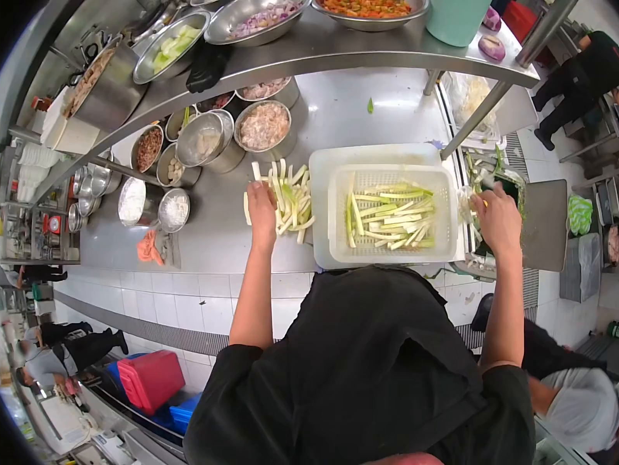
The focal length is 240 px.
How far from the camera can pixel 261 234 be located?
468mm

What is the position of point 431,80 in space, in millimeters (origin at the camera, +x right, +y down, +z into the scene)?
(384, -492, 574)

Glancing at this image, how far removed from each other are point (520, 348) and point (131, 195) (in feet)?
4.079

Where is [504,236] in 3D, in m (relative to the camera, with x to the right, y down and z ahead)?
(0.332, 0.007, 0.304)

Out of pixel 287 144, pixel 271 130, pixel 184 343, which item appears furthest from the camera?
pixel 184 343

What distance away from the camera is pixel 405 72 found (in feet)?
2.230

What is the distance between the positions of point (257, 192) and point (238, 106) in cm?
41.9

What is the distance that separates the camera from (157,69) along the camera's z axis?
0.858 ft

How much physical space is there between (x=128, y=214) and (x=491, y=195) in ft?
3.852

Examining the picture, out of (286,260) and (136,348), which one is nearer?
(286,260)

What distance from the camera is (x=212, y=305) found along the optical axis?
1.812m

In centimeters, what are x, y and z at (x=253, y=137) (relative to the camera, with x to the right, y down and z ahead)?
(-16.7, -27.8, 64.7)

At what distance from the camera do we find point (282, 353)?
0.862 feet

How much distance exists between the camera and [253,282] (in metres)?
0.461

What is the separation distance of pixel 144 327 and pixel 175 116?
2394 mm

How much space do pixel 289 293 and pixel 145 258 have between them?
101.1 centimetres

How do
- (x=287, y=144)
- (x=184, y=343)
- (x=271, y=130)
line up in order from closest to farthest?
(x=271, y=130) → (x=287, y=144) → (x=184, y=343)

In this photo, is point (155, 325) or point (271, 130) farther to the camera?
point (155, 325)

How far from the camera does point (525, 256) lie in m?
0.660

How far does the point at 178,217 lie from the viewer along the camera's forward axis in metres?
0.800

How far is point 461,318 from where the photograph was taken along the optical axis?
1399mm

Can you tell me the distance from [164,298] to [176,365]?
0.684 metres

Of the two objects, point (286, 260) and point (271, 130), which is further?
point (286, 260)
